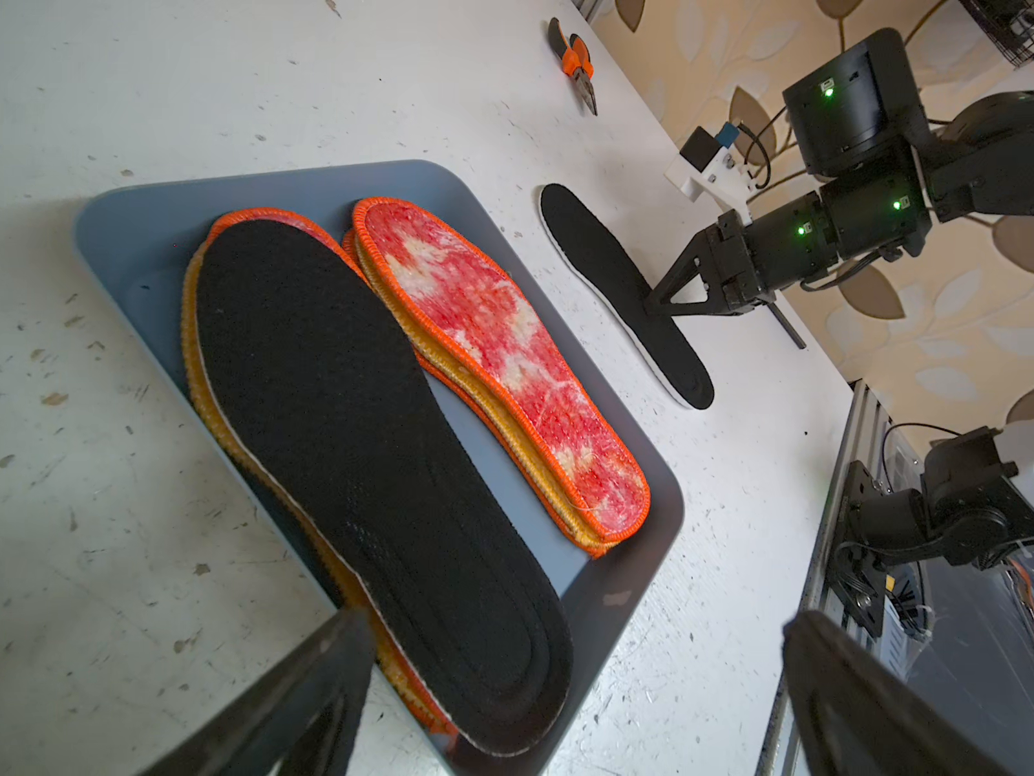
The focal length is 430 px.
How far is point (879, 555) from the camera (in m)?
0.422
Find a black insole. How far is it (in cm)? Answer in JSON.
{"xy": [318, 381], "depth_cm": 18.2}
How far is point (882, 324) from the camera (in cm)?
64.7
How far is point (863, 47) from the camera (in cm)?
27.0
